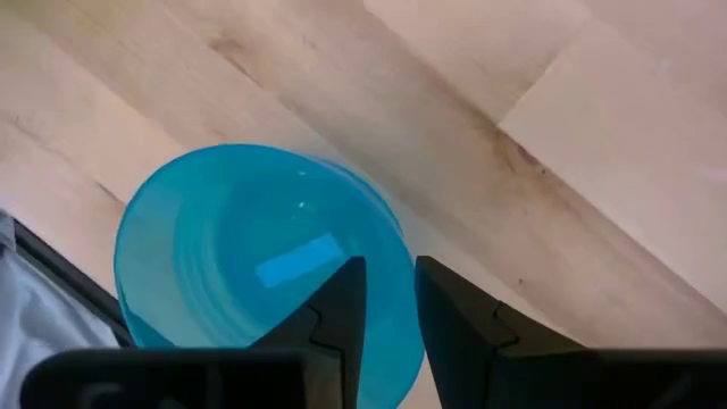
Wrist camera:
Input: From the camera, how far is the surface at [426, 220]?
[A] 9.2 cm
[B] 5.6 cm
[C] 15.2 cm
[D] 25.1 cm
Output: C
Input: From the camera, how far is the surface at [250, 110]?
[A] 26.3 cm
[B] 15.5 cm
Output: B
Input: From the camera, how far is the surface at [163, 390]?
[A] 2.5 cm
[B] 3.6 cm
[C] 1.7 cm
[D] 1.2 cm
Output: B
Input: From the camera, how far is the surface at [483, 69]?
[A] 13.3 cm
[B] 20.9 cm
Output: A
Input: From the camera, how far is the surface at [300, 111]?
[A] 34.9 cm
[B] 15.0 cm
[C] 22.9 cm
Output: B
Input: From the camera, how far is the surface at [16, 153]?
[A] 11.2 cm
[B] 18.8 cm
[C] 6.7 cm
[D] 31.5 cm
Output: B
